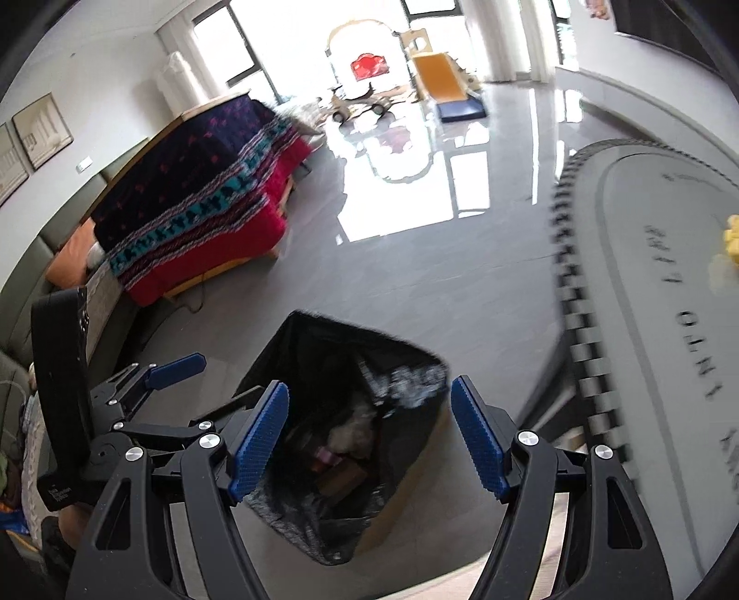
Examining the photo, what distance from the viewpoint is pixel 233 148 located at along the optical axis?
2.471 ft

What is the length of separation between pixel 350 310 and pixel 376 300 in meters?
0.077

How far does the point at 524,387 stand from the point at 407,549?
410 mm

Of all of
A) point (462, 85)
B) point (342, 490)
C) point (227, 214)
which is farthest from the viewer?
point (462, 85)

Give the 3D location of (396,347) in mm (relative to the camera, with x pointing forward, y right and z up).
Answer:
(431, 40, -56)

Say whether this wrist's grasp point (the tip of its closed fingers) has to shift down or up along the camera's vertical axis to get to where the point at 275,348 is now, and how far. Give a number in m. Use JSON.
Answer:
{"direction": "down", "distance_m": 0.034}

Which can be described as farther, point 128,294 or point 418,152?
point 418,152

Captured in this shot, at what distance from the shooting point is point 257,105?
1.038 metres

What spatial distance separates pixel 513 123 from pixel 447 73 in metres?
0.878

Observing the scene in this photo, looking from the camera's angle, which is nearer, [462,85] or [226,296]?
[226,296]

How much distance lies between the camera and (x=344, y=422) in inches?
21.57

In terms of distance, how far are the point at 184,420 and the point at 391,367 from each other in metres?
0.757

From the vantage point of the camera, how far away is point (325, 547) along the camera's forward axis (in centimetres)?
27.7

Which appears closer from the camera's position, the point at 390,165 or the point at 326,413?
the point at 326,413

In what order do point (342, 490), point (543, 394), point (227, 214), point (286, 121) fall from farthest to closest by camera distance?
point (286, 121) > point (227, 214) > point (342, 490) > point (543, 394)

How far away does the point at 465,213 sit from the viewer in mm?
908

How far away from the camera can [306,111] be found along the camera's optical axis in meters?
1.429

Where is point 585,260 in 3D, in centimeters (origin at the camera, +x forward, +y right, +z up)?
(18.2, 17.6, 4.2)

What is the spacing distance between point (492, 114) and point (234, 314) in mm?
2041

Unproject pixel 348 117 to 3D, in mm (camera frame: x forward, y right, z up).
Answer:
(2203, -207, 1818)

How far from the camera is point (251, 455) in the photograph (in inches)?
2.83

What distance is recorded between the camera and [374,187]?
3.978 ft

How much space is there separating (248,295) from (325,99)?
85.85 inches

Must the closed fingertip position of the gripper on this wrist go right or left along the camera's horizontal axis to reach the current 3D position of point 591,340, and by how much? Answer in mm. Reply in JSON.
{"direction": "right", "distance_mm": 145}

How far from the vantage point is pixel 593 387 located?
5.09 inches

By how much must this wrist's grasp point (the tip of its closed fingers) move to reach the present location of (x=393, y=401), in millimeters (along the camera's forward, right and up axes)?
(214, 27, -77)

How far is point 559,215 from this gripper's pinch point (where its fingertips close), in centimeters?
24.0
